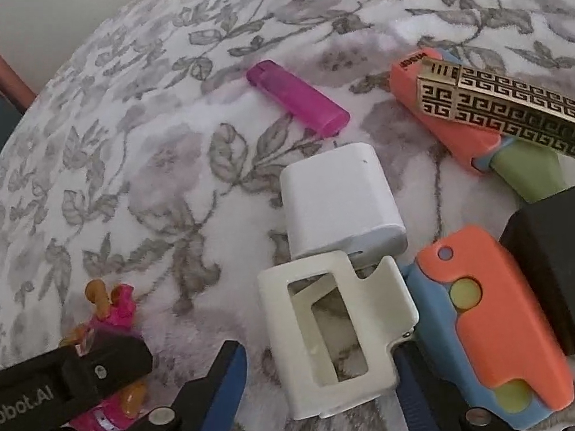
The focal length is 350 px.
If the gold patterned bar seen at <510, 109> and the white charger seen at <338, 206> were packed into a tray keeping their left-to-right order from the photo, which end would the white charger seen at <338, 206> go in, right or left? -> Left.
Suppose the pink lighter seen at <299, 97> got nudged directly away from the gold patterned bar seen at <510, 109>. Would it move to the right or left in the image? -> Left.
